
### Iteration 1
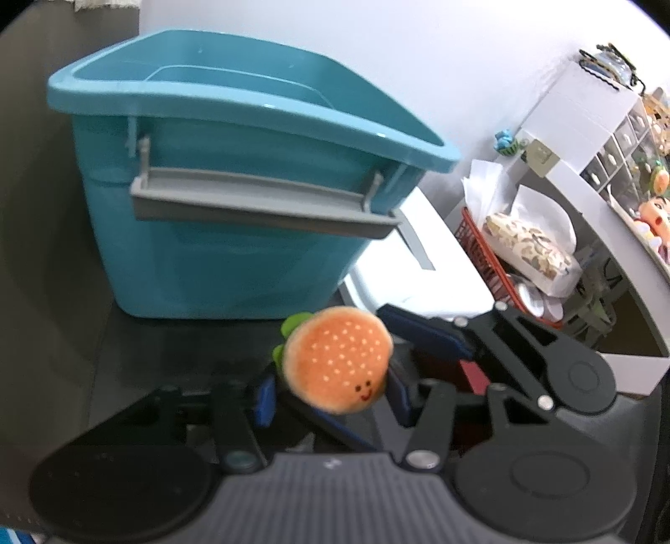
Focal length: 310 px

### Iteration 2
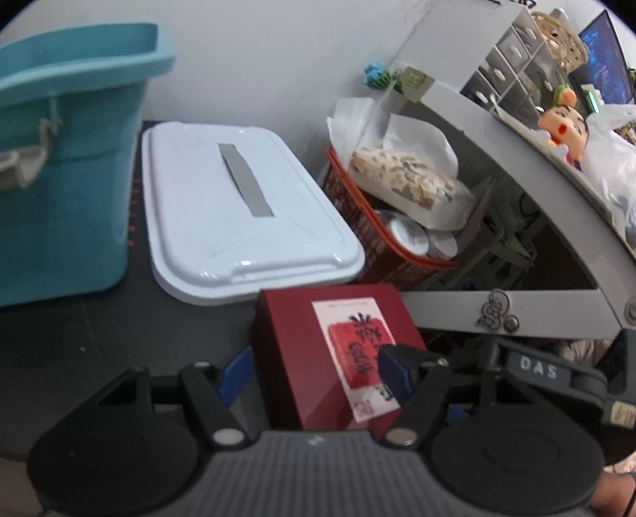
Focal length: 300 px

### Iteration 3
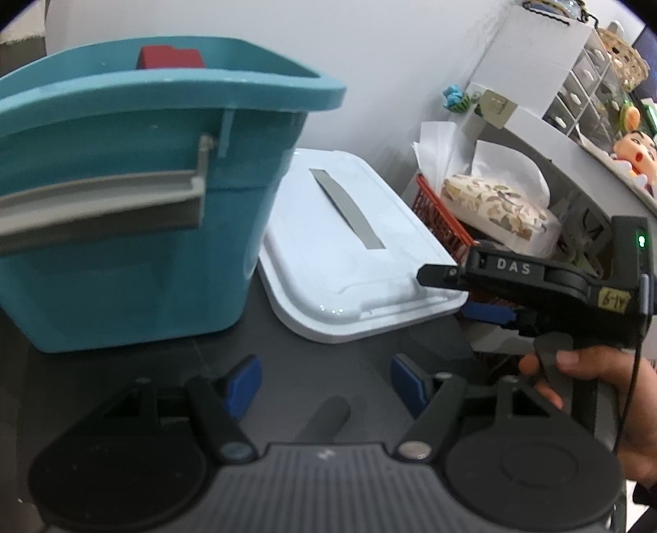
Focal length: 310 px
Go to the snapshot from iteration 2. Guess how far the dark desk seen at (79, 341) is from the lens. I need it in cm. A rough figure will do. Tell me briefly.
It's about 12 cm away.
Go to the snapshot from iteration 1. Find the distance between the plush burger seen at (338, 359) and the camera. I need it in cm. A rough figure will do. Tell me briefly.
11 cm, roughly.
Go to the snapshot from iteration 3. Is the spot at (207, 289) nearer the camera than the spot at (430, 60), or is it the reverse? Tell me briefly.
It looks like the spot at (207, 289) is nearer.
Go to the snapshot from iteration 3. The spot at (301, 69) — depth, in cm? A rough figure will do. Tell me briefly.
10 cm, roughly.
